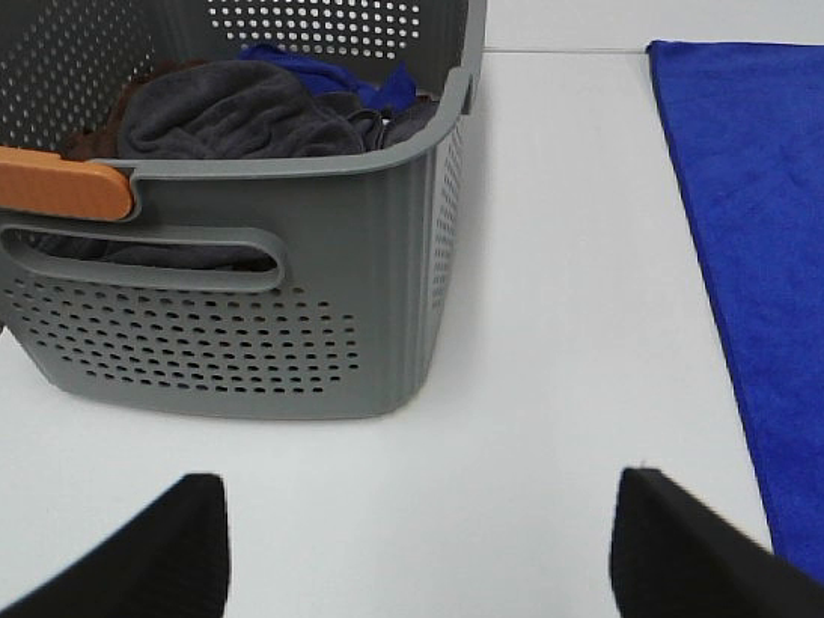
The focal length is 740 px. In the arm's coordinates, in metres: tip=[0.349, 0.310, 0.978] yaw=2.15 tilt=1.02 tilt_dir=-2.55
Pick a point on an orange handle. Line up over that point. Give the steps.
Orange handle: pixel (27, 178)
Where the gripper would land: below the picture
Error right in the picture ≈ -0.143 m
Error up in the picture ≈ 0.163 m
Picture right, in the arm's axes = (cos(yaw), sin(yaw)) = (cos(2.15), sin(2.15)) = (-0.547, 0.837)
Picture up, in the arm's axes = (-sin(yaw), cos(yaw)) = (-0.837, -0.547)
Move = error right × picture right + error up × picture up = -0.143 × (-0.547, 0.837) + 0.163 × (-0.837, -0.547) = (-0.058, -0.209) m
Target = tip + move = (0.349, 0.310) + (-0.058, -0.209) = (0.291, 0.101) m
Distance to move = √((-0.058)² + (-0.209)²) = 0.217 m
Lined up already (within 0.02 m)? 0.217 ≥ 0.02, so no
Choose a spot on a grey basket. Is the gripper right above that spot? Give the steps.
Grey basket: pixel (241, 302)
Where the gripper would land: below the picture
Error right in the picture ≈ -0.079 m
Error up in the picture ≈ 0.165 m
Picture right, in the arm's axes = (cos(yaw), sin(yaw)) = (cos(2.15), sin(2.15)) = (-0.547, 0.837)
Picture up, in the arm's axes = (-sin(yaw), cos(yaw)) = (-0.837, -0.547)
Move = error right × picture right + error up × picture up = -0.079 × (-0.547, 0.837) + 0.165 × (-0.837, -0.547) = (-0.095, -0.156) m
Target = tip + move = (0.349, 0.310) + (-0.095, -0.156) = (0.254, 0.154) m
Distance to move = √((-0.095)² + (-0.156)²) = 0.183 m
Lined up (within 0.02 m)? 0.183 ≥ 0.02, so no
